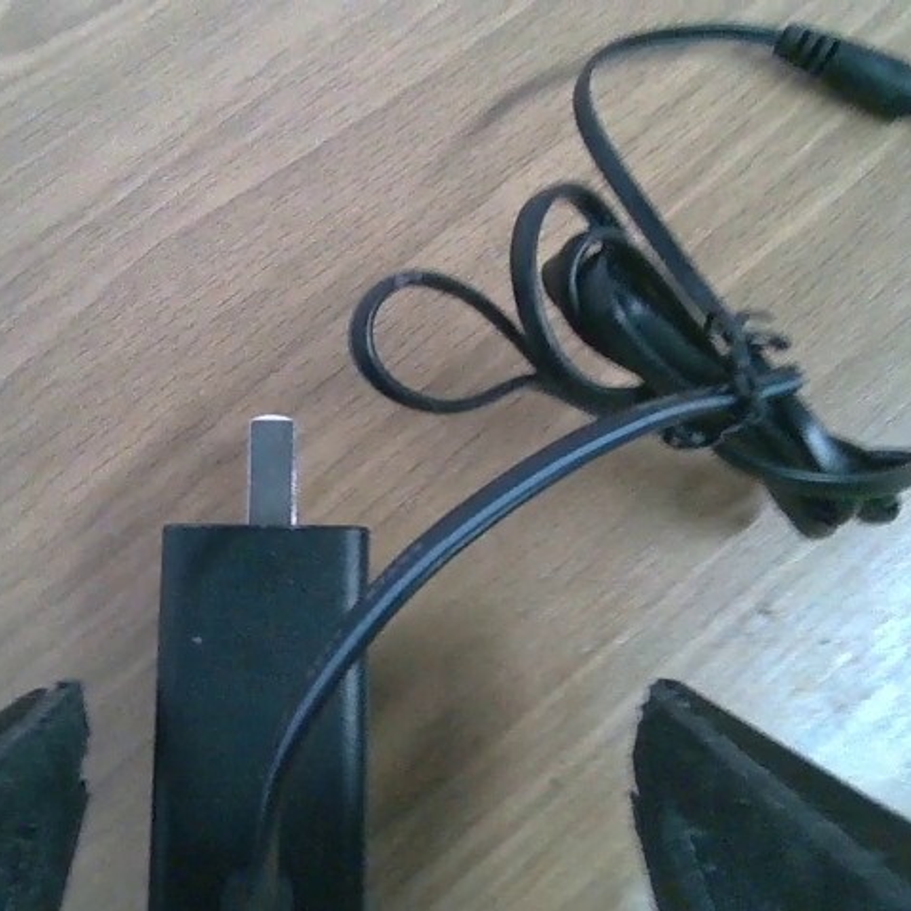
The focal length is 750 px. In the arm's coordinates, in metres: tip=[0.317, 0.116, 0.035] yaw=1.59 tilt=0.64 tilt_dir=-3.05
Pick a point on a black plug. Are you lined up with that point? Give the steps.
Black plug: pixel (257, 733)
Spot straight below the gripper: (356, 731)
Gap right in the picture ≈ -0.010 m
Gap up in the picture ≈ 0.002 m
Picture right, in the arm's axes = (cos(yaw), sin(yaw)) = (cos(1.59), sin(1.59)) = (-0.019, 1.000)
Picture up, in the arm's axes = (-sin(yaw), cos(yaw)) = (-1.000, -0.019)
Move = gap right × picture right + gap up × picture up = -0.010 × (-0.019, 1.000) + 0.002 × (-1.000, -0.019) = (-0.002, -0.010) m
Target = tip + move = (0.317, 0.116) + (-0.002, -0.010) = (0.315, 0.106) m
Length of the move = √((-0.002)² + (-0.010)²) = 0.010 m
Lined up (within 0.02 m)? 0.010 < 0.02, so yes
